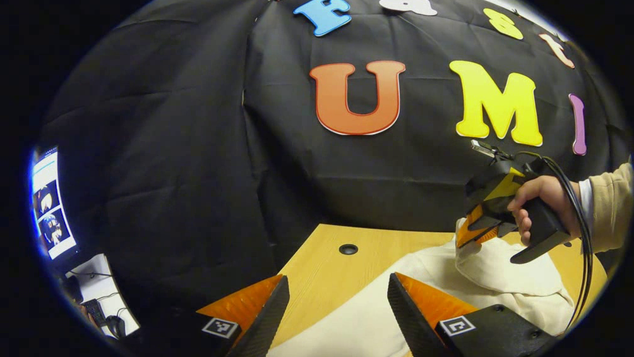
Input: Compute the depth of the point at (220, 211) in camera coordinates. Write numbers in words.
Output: Sixty-five centimetres.
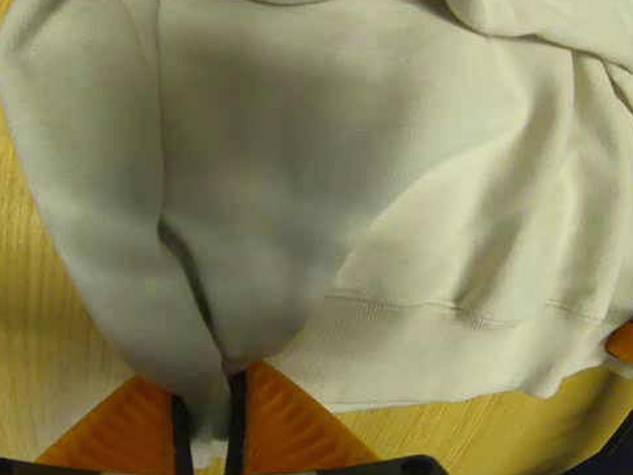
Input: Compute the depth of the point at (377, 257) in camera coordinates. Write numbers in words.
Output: Sixteen centimetres.
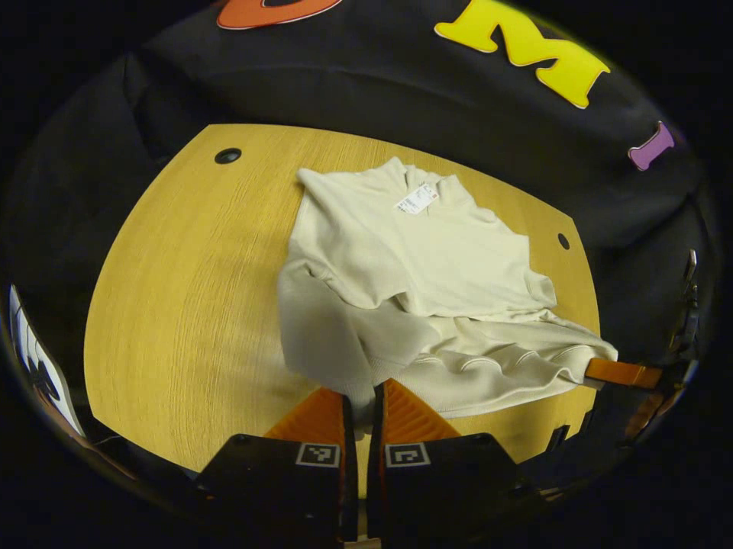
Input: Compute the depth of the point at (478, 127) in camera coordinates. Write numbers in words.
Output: Thirty-seven centimetres.
